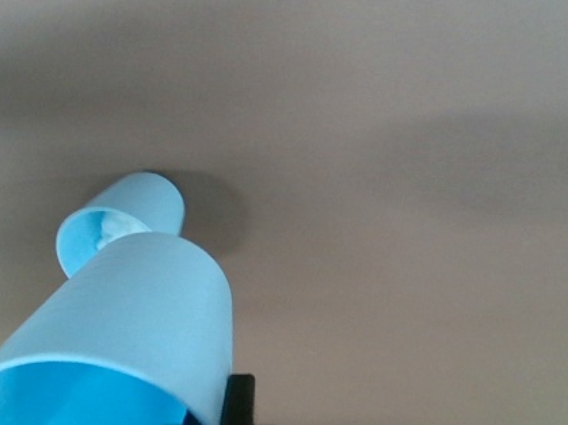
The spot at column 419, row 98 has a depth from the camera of 348mm.
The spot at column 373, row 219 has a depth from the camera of 395mm.
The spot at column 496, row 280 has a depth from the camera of 409mm.
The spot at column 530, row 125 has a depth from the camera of 349mm.
